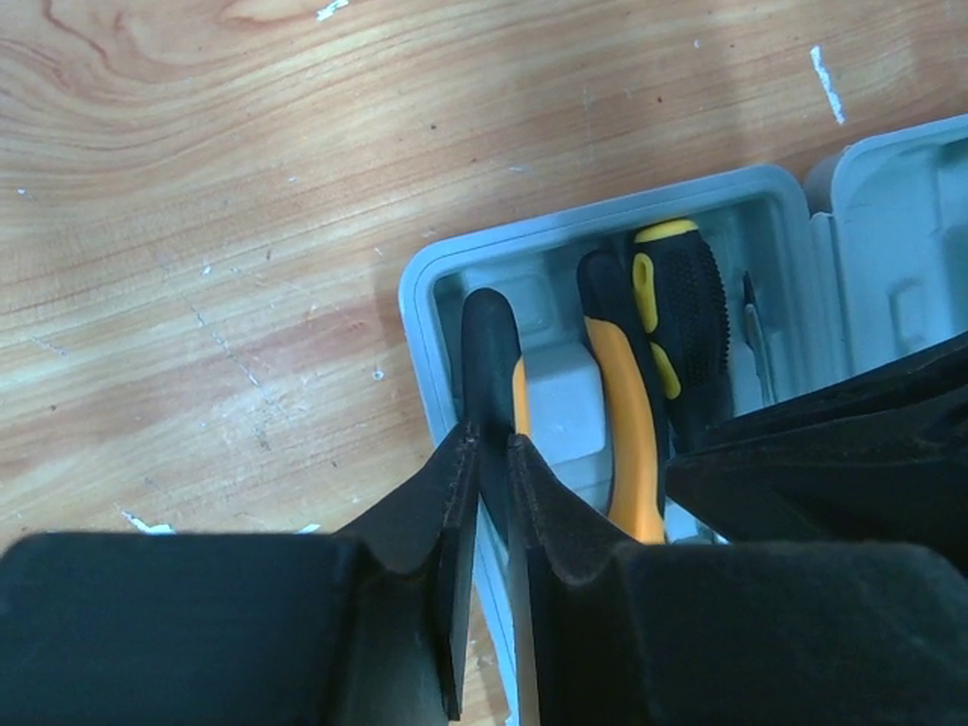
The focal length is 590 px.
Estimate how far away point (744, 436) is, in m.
0.145
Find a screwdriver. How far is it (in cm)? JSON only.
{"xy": [681, 298], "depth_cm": 16.3}
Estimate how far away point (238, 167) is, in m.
0.163
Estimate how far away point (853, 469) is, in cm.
10.6
